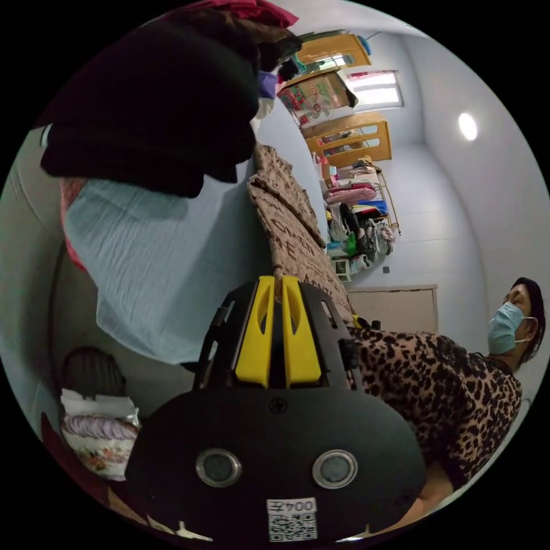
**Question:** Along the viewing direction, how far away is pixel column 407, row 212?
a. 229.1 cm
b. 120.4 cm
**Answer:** a. 229.1 cm

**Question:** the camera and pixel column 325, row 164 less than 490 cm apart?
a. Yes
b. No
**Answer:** a. Yes

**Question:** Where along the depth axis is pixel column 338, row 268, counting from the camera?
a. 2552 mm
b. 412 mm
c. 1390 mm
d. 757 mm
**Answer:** a. 2552 mm

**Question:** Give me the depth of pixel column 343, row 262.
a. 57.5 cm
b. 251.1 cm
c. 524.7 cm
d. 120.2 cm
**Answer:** b. 251.1 cm

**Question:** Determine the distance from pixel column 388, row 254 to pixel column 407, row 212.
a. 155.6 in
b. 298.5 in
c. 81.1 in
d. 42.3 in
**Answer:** d. 42.3 in

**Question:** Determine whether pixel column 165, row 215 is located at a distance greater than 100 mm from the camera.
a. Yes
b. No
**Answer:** a. Yes

